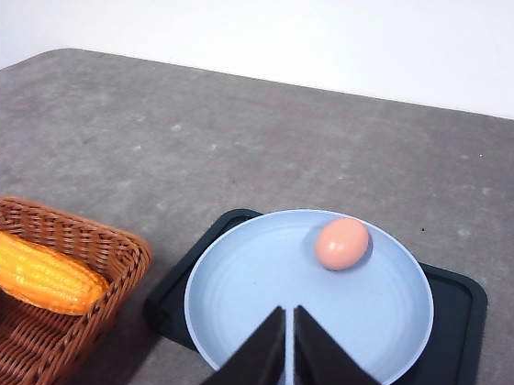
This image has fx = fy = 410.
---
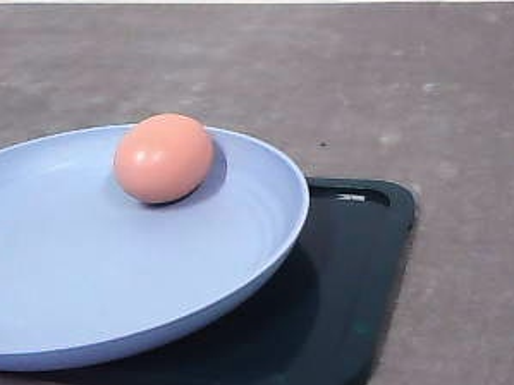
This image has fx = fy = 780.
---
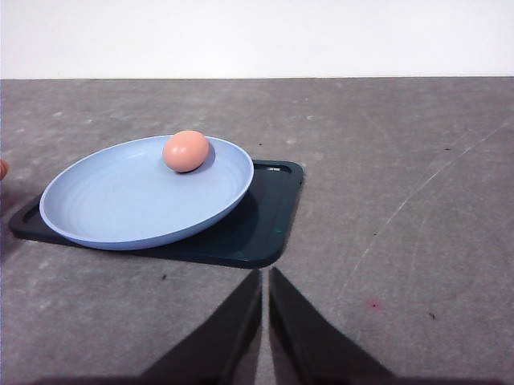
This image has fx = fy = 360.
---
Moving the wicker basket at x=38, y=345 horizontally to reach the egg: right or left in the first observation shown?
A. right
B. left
A
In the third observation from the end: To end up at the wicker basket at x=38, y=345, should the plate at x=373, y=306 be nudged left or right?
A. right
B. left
B
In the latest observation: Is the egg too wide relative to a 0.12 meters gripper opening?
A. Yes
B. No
B
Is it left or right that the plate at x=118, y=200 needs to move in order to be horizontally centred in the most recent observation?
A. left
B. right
B
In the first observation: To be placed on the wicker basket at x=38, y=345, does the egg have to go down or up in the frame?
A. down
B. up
A
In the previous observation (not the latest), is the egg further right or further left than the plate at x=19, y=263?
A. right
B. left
A
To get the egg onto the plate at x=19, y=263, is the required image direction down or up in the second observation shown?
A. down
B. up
A
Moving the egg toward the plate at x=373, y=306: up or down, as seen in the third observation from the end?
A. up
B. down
B
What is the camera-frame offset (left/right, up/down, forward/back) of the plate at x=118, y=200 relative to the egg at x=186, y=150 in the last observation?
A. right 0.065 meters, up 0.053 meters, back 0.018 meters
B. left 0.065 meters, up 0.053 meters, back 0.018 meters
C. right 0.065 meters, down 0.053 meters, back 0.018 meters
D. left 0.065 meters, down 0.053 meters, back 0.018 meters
D
